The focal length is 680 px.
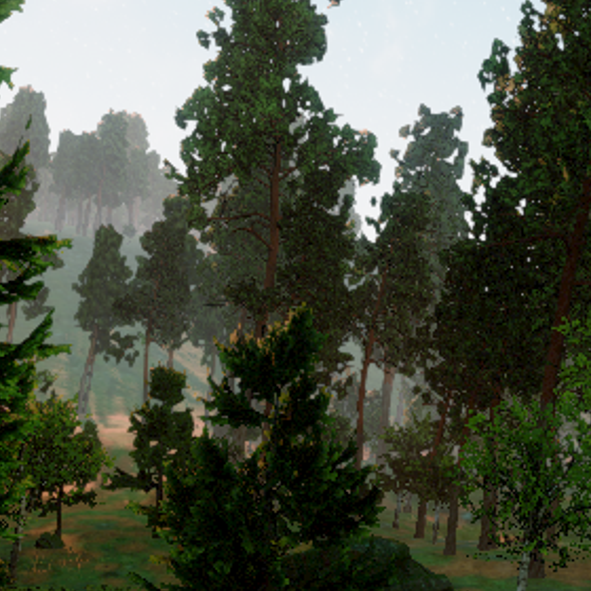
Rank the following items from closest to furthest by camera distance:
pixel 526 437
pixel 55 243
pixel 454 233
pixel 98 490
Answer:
pixel 55 243 → pixel 526 437 → pixel 98 490 → pixel 454 233

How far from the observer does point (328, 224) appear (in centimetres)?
6231

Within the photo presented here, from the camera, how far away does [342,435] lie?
231ft

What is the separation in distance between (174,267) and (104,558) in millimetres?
43346

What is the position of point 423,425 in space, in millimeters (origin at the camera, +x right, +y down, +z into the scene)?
(12584, 12830, 64105)

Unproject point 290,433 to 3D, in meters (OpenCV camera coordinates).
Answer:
(-0.12, 3.88, 18.39)

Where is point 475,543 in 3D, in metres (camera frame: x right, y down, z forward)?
(13.87, 19.02, 48.39)

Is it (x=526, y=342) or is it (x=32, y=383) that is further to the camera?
(x=526, y=342)

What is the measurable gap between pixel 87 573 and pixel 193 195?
1664 inches

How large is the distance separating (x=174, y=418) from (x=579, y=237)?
27467mm

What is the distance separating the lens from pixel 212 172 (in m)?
62.3

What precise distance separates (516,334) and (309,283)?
26057 mm

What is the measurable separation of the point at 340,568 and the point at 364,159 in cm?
5349

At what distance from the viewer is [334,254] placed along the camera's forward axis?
62.2 m

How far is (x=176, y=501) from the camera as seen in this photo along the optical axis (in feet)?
58.7

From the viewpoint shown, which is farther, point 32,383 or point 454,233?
point 454,233

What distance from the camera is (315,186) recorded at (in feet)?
203

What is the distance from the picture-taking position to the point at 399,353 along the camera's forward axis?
6057 cm

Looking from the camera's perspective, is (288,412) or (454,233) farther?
(454,233)

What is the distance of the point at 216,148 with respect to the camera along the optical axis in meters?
61.9

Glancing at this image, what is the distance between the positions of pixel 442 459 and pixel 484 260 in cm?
1659

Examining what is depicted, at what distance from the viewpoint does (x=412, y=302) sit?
195 ft

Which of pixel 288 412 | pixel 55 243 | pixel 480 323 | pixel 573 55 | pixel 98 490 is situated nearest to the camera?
pixel 55 243
